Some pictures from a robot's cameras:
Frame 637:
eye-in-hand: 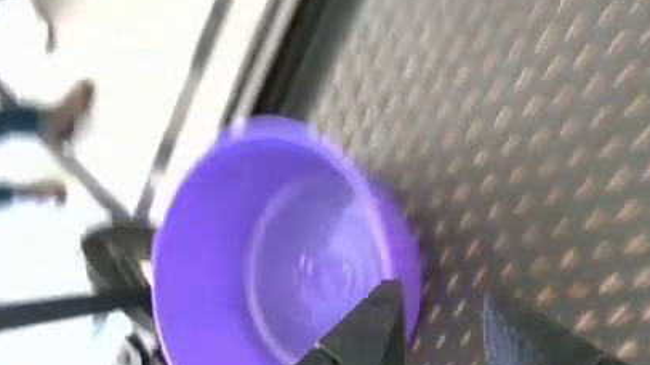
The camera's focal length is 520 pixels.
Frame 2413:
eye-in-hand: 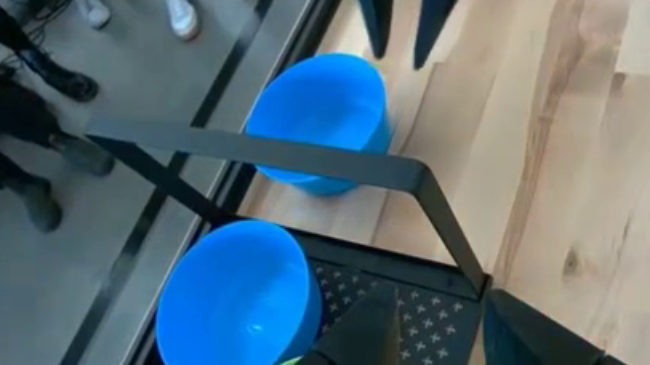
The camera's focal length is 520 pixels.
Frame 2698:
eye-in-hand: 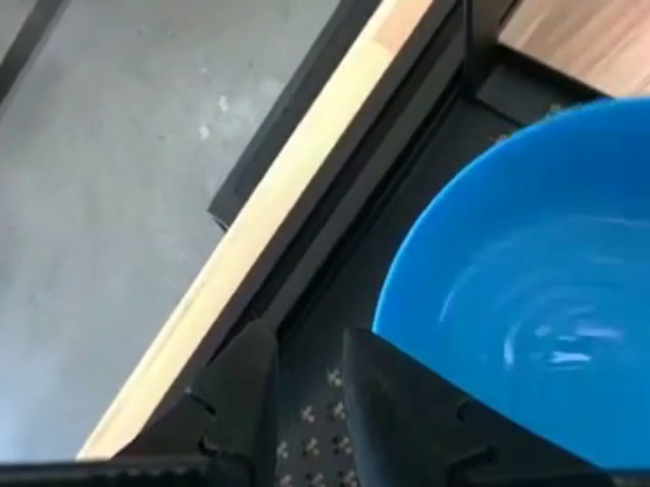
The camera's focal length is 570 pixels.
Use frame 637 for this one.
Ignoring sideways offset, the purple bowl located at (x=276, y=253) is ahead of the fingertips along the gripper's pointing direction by 132 mm.
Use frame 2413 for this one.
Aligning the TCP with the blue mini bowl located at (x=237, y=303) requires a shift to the left.
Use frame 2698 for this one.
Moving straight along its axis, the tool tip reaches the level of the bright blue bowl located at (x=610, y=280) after 46 mm.
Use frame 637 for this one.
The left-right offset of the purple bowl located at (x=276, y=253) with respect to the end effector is 69 mm left.
